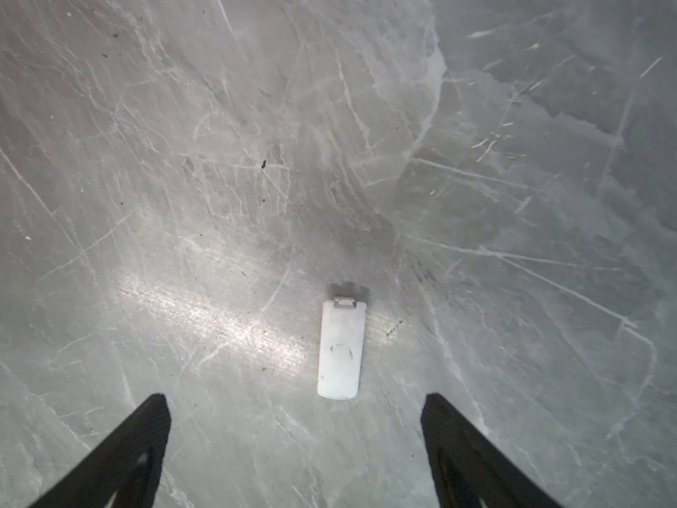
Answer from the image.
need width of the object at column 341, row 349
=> 0.025 m.
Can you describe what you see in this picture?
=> A small white rectangular object with rounded corners lies on a grey marble-patterned surface, with two dark gripper fingers at the bottom edge.
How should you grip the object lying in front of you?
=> Gently, across its narrow sides
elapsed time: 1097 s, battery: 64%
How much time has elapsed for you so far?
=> The elapsed time is 1097 seconds.
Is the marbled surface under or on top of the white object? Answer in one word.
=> Under
